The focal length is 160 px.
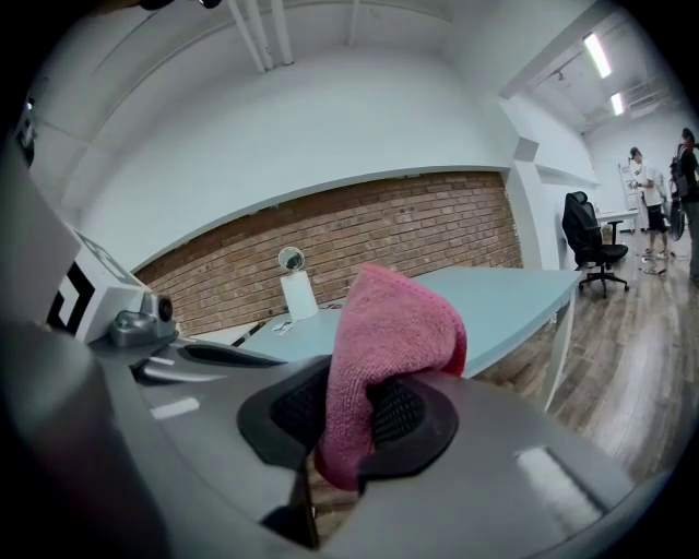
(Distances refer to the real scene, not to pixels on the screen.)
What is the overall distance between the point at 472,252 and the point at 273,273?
4.464 feet

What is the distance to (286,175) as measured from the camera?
2.614 feet

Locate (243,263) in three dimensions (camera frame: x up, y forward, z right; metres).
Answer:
(0.078, 0.927, -0.687)

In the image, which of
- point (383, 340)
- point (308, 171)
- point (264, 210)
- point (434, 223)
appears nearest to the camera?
point (383, 340)

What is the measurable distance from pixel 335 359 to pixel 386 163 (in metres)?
1.046

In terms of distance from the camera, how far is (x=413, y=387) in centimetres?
6.2

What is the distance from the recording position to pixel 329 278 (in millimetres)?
974

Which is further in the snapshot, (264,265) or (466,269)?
(264,265)

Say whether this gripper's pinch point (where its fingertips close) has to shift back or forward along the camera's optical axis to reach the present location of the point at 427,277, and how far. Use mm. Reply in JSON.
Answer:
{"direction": "forward", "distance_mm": 782}

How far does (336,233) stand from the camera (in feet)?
3.169

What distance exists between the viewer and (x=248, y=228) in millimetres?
919

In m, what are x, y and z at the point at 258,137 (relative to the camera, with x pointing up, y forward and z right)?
(0.861, 0.761, -0.583)

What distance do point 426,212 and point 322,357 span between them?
3.753ft

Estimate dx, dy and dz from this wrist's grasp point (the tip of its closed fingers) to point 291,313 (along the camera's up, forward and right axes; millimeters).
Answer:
(-124, 630, -280)

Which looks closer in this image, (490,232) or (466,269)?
(466,269)

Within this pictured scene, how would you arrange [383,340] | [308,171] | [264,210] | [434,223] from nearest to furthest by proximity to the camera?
[383,340] < [308,171] < [264,210] < [434,223]

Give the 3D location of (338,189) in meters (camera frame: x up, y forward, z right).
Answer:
(0.536, 0.953, -0.090)

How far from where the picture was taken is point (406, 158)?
2.780ft

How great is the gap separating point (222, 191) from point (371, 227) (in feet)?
3.069

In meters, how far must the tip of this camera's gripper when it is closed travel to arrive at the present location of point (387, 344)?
0.040

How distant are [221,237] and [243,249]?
0.195 meters

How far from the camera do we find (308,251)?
957 millimetres

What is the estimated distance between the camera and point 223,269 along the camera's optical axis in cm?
91.7

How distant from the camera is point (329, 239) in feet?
3.163

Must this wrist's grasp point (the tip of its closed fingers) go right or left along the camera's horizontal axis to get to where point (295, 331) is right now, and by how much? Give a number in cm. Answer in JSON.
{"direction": "left", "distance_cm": 20.9}

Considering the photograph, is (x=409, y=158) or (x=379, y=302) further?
(x=409, y=158)

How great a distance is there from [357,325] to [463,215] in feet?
4.310
